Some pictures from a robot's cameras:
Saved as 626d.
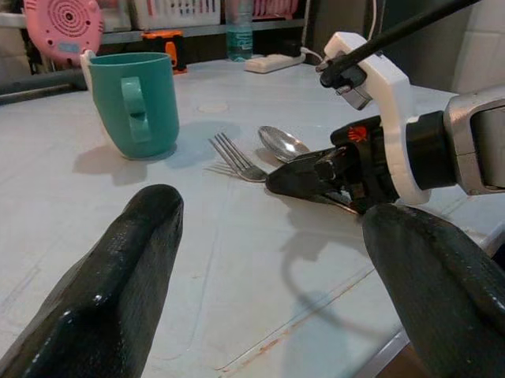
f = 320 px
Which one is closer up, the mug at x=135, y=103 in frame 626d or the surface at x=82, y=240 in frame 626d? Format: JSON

{"result": "surface at x=82, y=240 in frame 626d"}

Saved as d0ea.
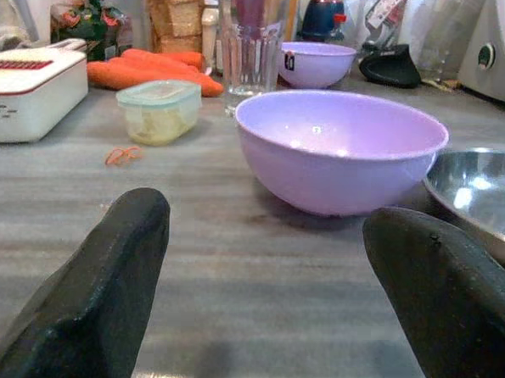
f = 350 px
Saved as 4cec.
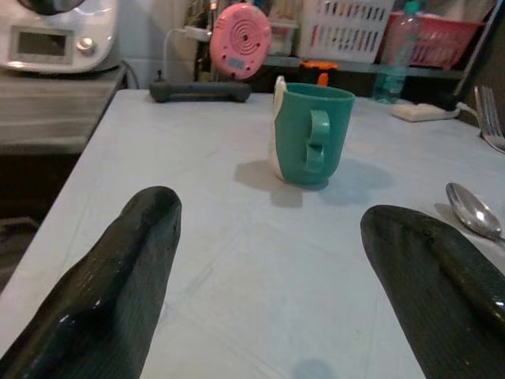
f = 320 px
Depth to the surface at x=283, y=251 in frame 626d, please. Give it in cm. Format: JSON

{"result_cm": 21.5}

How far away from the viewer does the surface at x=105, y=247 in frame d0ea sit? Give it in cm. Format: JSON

{"result_cm": 6.7}

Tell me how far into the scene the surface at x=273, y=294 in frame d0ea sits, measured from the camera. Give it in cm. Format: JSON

{"result_cm": 18.0}

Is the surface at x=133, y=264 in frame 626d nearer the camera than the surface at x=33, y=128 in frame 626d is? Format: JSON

{"result": true}

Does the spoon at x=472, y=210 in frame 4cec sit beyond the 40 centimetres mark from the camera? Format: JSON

{"result": false}

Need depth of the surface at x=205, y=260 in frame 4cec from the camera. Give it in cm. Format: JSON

{"result_cm": 22.6}

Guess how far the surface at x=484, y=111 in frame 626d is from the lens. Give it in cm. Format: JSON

{"result_cm": 16.2}

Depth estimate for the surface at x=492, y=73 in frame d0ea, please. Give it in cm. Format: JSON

{"result_cm": 51.7}

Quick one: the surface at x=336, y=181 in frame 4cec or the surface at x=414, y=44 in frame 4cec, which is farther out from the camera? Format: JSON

{"result": "surface at x=414, y=44 in frame 4cec"}

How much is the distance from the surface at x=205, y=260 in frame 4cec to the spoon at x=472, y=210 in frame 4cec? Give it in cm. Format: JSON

{"result_cm": 24.1}

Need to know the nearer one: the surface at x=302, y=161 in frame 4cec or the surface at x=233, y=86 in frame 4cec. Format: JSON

{"result": "surface at x=302, y=161 in frame 4cec"}

